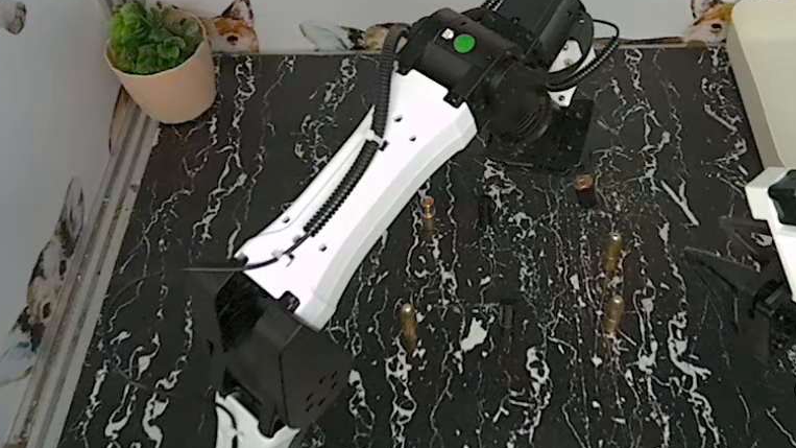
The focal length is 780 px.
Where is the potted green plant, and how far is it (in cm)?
(161, 51), 105.5 cm
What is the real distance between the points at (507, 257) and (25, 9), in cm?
66.7
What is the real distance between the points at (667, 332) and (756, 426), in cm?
13.8
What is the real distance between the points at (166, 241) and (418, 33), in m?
0.630
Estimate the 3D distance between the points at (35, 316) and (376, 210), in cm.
69.3
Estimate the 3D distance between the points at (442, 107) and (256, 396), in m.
0.235
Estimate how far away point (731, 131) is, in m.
1.131
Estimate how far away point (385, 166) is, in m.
0.519
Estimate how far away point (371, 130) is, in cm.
52.2
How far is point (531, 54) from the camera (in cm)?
62.9
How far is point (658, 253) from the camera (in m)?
1.007
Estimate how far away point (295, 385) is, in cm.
50.7
